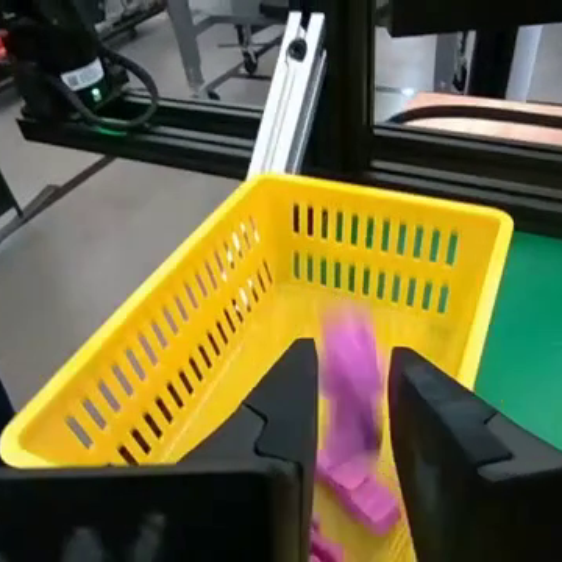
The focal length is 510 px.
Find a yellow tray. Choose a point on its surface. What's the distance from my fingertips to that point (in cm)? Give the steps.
Where the fingertips would meet: at (356, 368), depth ≈ 10.9 cm
Yellow tray: at (309, 242), depth ≈ 22.1 cm
Forward = object depth - fingertip depth = 22.1 - 10.9 = 11.2 cm
Right of the fingertips ≈ -0.9 cm
Down from the fingertips ≈ -3.5 cm
Straight-line distance = √(forward² + right² + down²) = √(11.2² + (-0.9)² + (-3.5)²) = 11.8 cm
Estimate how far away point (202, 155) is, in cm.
32.8
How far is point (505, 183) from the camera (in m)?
0.288
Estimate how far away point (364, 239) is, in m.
0.210
